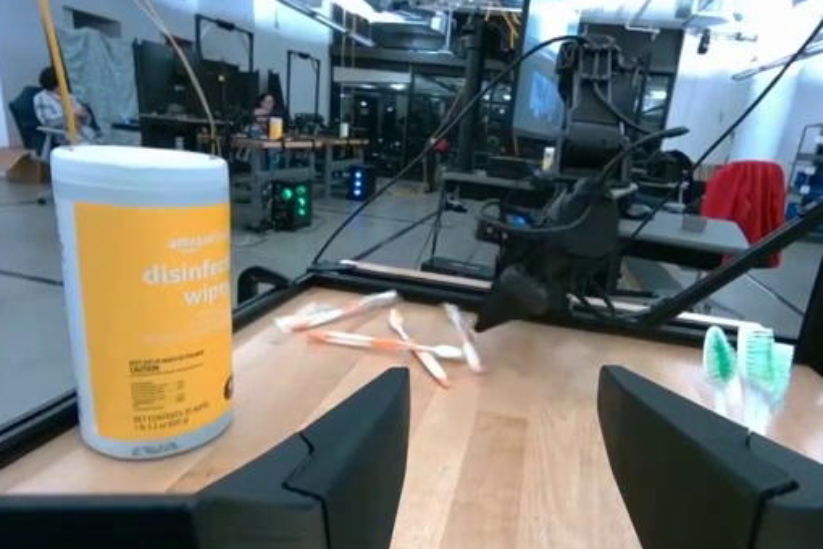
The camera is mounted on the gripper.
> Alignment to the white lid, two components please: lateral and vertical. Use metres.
left 0.210 metres and up 0.018 metres
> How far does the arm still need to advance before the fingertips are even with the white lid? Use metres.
0.227 metres
